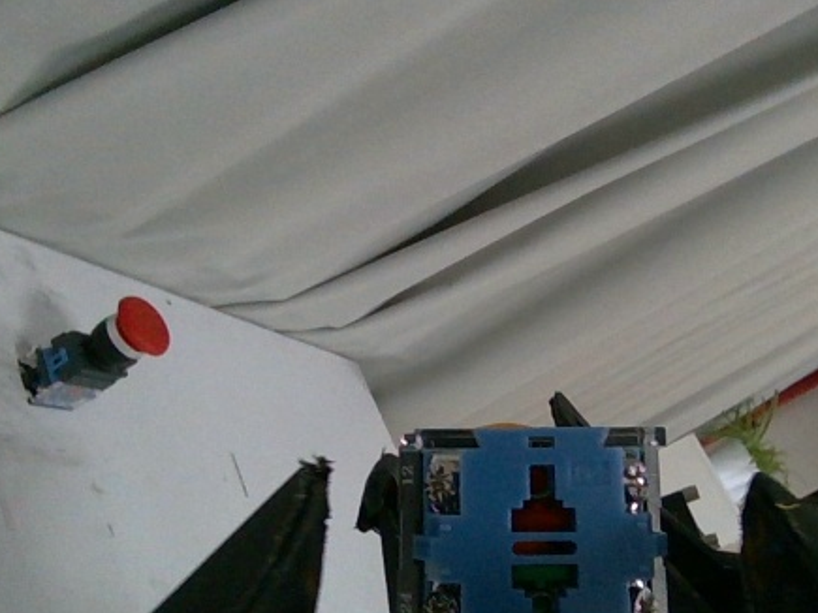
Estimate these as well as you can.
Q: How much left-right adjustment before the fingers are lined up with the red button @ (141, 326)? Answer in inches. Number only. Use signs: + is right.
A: -7.3
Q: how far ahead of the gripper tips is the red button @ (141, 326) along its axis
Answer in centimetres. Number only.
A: 28.1
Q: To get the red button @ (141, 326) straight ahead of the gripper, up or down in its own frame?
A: down
